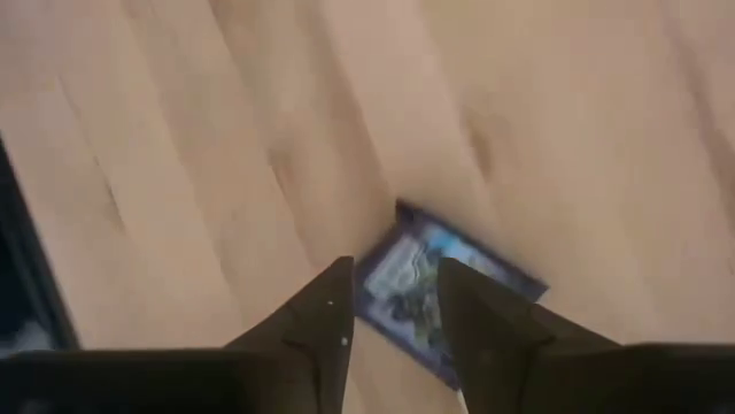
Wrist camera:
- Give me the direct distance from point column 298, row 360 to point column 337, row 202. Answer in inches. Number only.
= 5.4
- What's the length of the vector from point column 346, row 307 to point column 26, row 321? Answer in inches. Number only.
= 9.7
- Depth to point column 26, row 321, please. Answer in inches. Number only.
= 8.7
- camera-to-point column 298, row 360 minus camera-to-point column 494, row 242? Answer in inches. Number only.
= -4.8
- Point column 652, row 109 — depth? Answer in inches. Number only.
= 6.0
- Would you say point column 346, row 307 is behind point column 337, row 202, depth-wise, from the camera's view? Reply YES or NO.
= NO
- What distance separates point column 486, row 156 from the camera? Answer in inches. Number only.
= 6.6
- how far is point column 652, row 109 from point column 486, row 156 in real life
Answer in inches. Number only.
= 2.7
